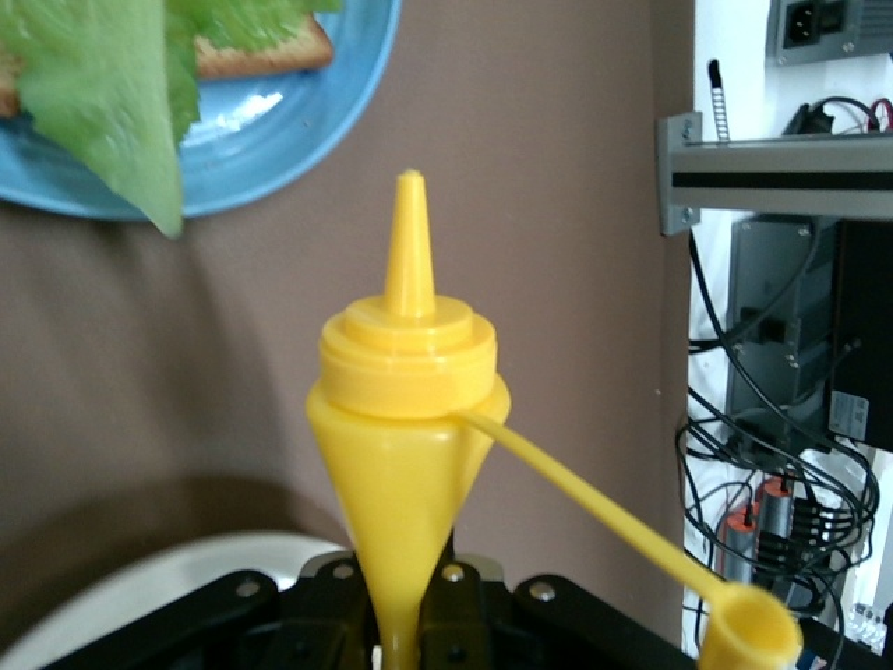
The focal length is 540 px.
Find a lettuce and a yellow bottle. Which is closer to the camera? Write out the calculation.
Lettuce: pixel (106, 84), depth ≈ 14.8 cm
Yellow bottle: pixel (408, 356), depth ≈ 10.6 cm
Compare the depths: 10.6 < 14.8
Closer to the camera: yellow bottle
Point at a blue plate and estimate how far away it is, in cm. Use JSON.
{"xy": [265, 129], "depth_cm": 21.8}
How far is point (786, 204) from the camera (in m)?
0.319
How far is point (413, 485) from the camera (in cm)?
10.7
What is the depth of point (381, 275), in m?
0.275
